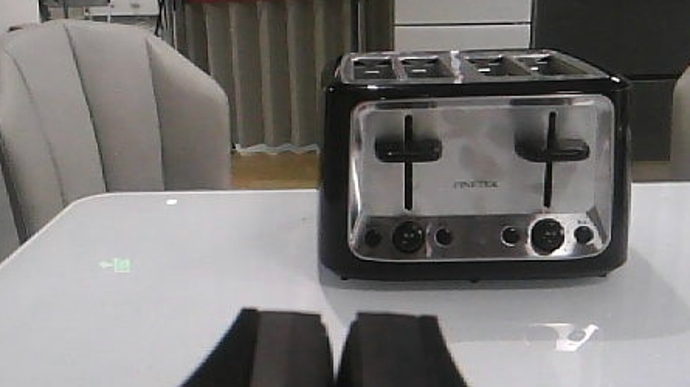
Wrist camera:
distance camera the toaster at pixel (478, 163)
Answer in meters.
0.622
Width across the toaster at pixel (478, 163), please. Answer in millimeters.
251
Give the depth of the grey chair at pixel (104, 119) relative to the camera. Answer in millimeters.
1620
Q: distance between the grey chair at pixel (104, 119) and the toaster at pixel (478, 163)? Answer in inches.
46.4
